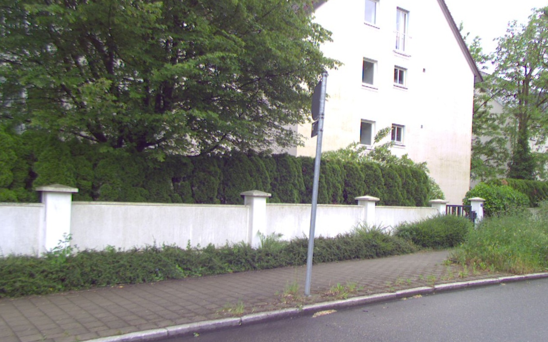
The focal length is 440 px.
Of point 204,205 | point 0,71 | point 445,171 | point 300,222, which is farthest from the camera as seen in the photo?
point 445,171

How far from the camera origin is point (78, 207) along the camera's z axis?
747 cm

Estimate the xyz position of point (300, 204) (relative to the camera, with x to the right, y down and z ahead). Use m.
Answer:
(0.65, 0.77, 10.56)

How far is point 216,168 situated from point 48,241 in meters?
3.51

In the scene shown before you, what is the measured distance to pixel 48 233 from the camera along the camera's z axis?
7.07 m

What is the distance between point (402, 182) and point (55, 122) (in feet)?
32.5

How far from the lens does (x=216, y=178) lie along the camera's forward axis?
9463 mm

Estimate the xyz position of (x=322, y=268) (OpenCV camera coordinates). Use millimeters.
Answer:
(969, 1871, 8766)

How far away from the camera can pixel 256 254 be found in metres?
8.81

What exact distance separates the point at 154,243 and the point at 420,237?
7666 mm

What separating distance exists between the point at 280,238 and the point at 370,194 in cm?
337

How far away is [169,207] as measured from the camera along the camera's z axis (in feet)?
27.6

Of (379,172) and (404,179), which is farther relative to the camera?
(404,179)

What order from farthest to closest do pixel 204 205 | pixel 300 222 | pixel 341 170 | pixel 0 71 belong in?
pixel 341 170 > pixel 300 222 > pixel 204 205 > pixel 0 71

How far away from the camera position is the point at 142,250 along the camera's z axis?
785cm

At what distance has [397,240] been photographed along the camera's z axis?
38.1 feet

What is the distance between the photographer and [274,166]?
1085 centimetres

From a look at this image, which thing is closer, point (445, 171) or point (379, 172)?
point (379, 172)

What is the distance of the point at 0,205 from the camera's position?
6.75m

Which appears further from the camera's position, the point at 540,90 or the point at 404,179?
the point at 540,90

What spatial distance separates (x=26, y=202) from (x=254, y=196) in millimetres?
4225

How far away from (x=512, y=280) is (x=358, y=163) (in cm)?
584

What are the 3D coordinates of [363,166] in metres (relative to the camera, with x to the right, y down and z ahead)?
(2.66, -0.12, 13.06)
